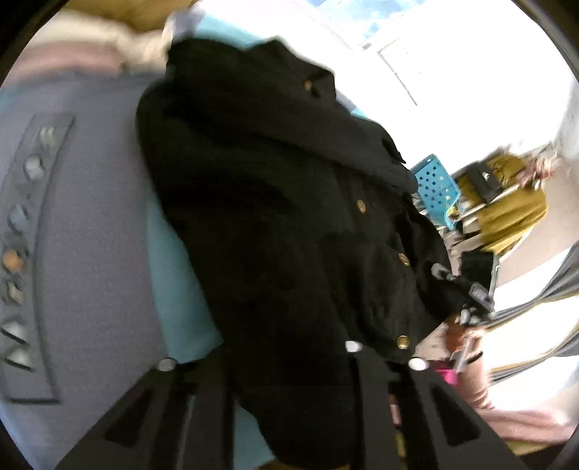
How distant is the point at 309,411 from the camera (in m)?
0.07

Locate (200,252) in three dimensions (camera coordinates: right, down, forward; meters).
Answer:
(-0.047, 0.009, 0.112)

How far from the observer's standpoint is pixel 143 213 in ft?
0.36

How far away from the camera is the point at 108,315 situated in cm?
7.4

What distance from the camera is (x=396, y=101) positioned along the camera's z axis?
0.49 m

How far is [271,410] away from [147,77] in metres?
0.27

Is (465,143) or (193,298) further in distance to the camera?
(465,143)

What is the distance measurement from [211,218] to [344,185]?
0.15 meters

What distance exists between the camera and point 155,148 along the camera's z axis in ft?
0.38

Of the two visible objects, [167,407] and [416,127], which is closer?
[167,407]

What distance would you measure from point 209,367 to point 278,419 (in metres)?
0.04

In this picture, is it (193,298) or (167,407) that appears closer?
(167,407)

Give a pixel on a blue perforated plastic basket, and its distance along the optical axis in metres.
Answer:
[437, 188], 0.750 metres

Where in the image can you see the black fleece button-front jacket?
(275,203)

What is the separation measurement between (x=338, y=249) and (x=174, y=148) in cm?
13.2

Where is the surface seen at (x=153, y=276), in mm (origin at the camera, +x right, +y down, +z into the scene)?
(-73, 21, 103)

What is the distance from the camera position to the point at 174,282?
0.11 m

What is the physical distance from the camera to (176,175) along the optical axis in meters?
0.12

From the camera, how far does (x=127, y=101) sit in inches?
4.76
